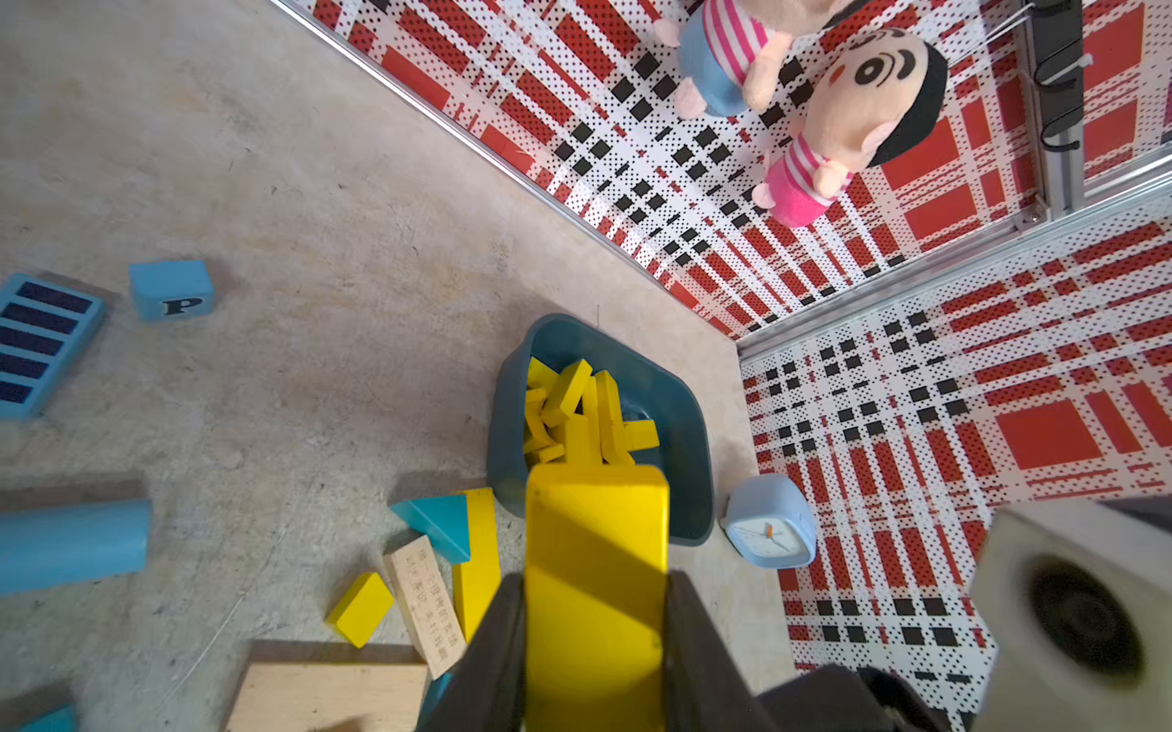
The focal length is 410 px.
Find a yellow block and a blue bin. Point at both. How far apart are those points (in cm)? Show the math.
Yellow block: pixel (596, 512), depth ≈ 8.3 cm
Blue bin: pixel (559, 341), depth ≈ 38.3 cm
Gap in the image plane ≈ 5.5 cm
Depth gap = 38.3 − 8.3 = 30.0 cm
Total distance = √(gap in the image plane² + depth gap²) = √(5.5² + 30.0²) = 30.5 cm
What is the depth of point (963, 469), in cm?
55.8
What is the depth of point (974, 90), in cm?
43.9
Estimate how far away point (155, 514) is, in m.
0.201
